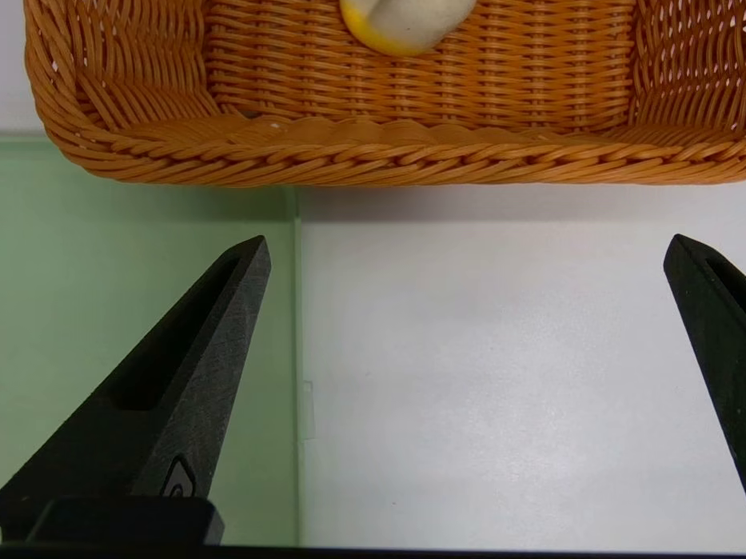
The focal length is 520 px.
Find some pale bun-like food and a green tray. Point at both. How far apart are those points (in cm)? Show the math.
Pale bun-like food: at (409, 11), depth ~ 23.4 cm
Green tray: at (65, 320), depth ~ 26.8 cm
Offset in the image plane ~ 23.0 cm
Depth offset = 26.8 - 23.4 = 3.4 cm
Distance = sqrt(offset in the image plane**2 + depth offset**2) = sqrt(23.0**2 + 3.4**2) = 23.2 cm
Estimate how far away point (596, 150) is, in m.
0.196
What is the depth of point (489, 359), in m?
0.287
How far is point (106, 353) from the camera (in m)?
0.269
